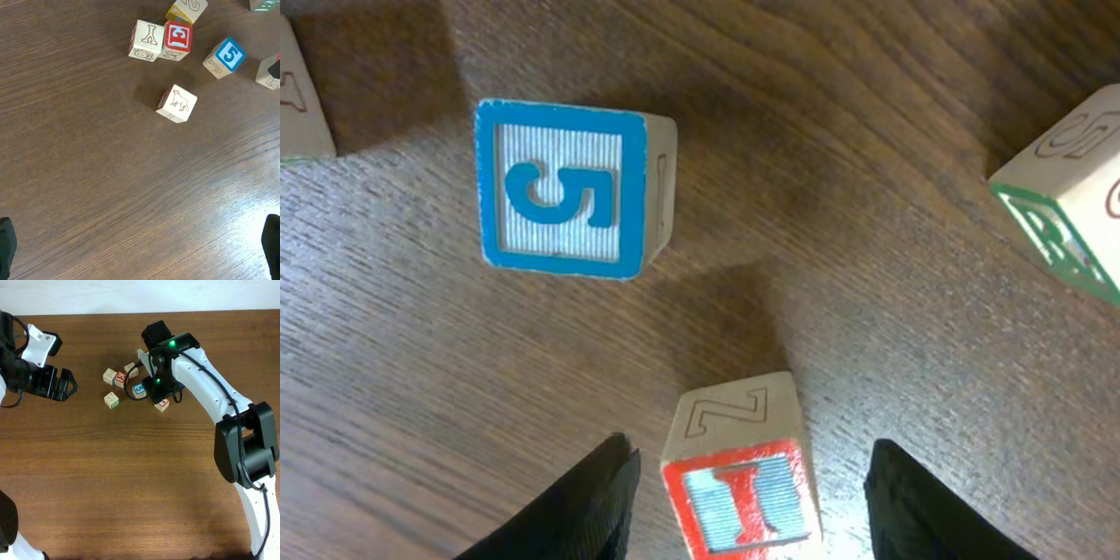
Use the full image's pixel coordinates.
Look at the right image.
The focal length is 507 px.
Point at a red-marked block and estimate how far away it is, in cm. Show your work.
Pixel: (741, 498)
Endpoints: (666, 488), (810, 463)
Size in pixels = √((810 − 666)² + (488 − 463)²) = 146 px
Real size ≈ 3.1 cm
Depth = focal length × real size ÷ size in pixels = 507 × 3.1 ÷ 146 = 10.8 cm
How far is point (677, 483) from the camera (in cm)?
10.5
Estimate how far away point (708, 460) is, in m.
0.104
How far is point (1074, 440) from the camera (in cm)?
13.4
